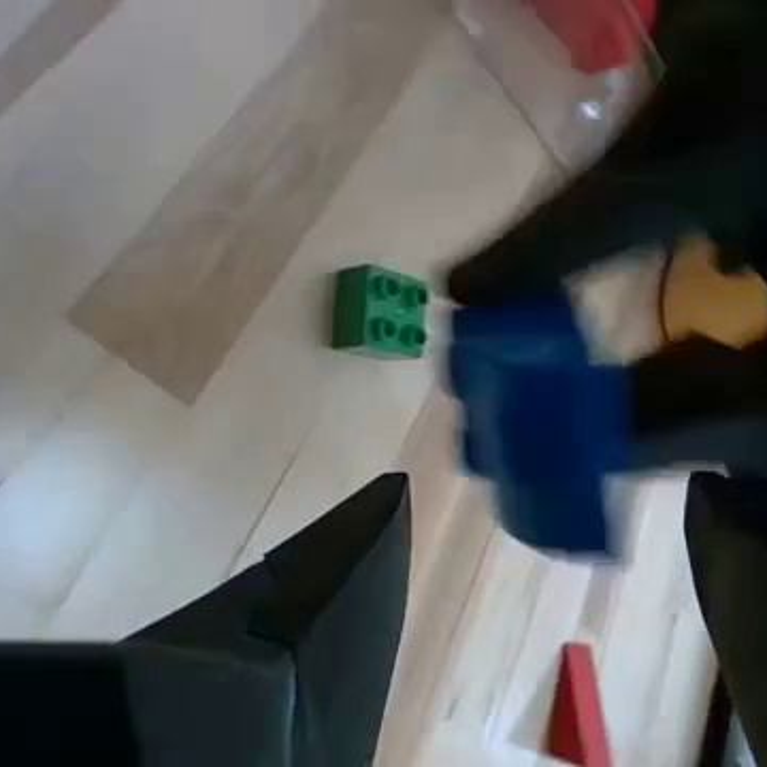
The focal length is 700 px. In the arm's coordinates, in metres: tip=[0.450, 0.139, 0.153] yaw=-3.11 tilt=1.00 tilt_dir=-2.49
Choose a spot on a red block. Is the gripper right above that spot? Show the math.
Red block: pixel (580, 714)
Where the gripper would land: (108, 498)
Offset right in the image ≈ 0.250 m
Offset up in the image ≈ -0.118 m
Image right, in the arm's axes = (cos(yaw), sin(yaw)) = (cos(-3.11), sin(-3.11)) = (-1.000, -0.032)
Image up, in the arm's axes = (-sin(yaw), cos(yaw)) = (0.032, -1.000)
Move = offset right × image right + offset up × image up = 0.250 × (-1.000, -0.032) + (-0.118) × (0.032, -1.000) = (-0.254, 0.110) m
Target = tip + move = (0.450, 0.139) + (-0.254, 0.110) = (0.196, 0.249) m
Distance to move = √((-0.254)² + 0.110²) = 0.277 m
Lined up (within 0.02 m)? 0.277 ≥ 0.02, so no
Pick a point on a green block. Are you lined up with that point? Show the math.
Green block: pixel (380, 297)
Where the gripper would land: (108, 498)
Offset right in the image ≈ 0.083 m
Offset up in the image ≈ 0.075 m
Image right, in the arm's axes = (cos(yaw), sin(yaw)) = (cos(-3.11), sin(-3.11)) = (-1.000, -0.032)
Image up, in the arm's axes = (-sin(yaw), cos(yaw)) = (0.032, -1.000)
Move = offset right × image right + offset up × image up = 0.083 × (-1.000, -0.032) + 0.075 × (0.032, -1.000) = (-0.081, -0.078) m
Target = tip + move = (0.450, 0.139) + (-0.081, -0.078) = (0.369, 0.061) m
Distance to move = √((-0.081)² + (-0.078)²) = 0.112 m
Lined up (within 0.02 m)? 0.112 ≥ 0.02, so no
